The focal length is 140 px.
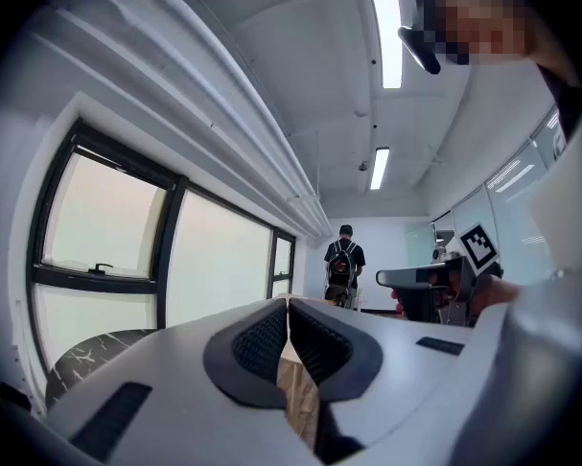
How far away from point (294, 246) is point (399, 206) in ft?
10.431

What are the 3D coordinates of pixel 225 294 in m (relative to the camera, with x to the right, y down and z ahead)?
(-0.732, 0.706, 1.489)

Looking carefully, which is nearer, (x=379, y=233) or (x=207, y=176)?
(x=207, y=176)

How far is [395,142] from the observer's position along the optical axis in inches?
82.84

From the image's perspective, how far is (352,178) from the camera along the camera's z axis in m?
3.352

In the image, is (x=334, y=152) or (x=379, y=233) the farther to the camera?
(x=379, y=233)

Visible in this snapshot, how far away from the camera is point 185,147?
0.747 meters

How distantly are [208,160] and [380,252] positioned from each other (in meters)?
3.961

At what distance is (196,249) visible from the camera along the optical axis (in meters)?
1.199

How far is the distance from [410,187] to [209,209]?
4.879 m

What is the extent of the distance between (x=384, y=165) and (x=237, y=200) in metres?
2.381

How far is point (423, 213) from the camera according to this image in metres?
3.245

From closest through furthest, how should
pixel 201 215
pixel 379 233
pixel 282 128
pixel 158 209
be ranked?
pixel 158 209 → pixel 201 215 → pixel 282 128 → pixel 379 233

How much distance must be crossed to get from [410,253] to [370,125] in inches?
125.76

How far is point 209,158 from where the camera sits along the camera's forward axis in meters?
0.943

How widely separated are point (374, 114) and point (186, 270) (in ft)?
10.367

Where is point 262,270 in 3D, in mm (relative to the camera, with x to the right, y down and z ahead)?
(-441, 587, 2170)

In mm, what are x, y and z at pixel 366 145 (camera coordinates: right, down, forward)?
(1398, -1600, 2225)

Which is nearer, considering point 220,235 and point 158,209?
point 158,209

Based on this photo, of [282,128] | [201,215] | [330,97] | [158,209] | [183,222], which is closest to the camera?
[158,209]

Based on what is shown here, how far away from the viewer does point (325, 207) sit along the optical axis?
4.224 meters

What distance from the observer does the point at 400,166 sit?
269.9cm

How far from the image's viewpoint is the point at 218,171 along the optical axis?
1.032m
